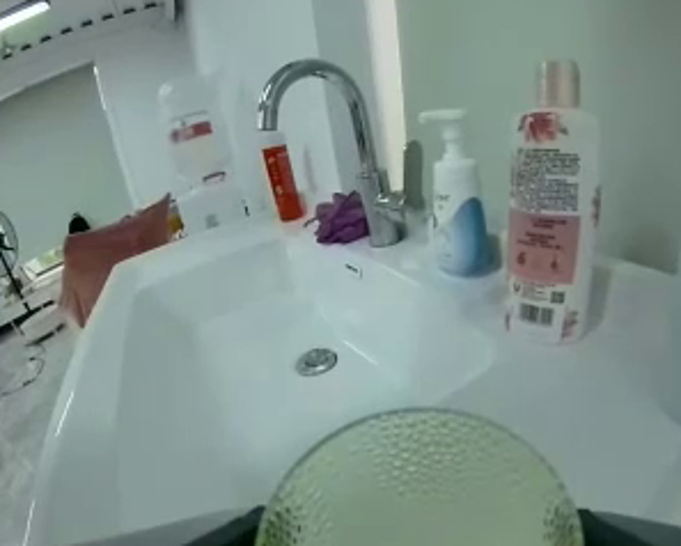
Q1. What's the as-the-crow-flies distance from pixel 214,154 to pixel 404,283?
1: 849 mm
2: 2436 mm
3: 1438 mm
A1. 3: 1438 mm

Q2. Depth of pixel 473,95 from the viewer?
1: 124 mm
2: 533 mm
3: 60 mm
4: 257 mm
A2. 2: 533 mm

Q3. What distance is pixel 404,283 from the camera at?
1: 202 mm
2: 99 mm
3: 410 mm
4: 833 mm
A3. 3: 410 mm

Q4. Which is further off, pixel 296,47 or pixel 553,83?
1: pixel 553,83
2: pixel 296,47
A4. 2: pixel 296,47

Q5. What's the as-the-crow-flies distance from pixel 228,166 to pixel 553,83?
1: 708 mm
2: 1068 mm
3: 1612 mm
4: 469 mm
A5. 3: 1612 mm

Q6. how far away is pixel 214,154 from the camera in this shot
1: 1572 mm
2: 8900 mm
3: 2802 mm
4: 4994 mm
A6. 1: 1572 mm

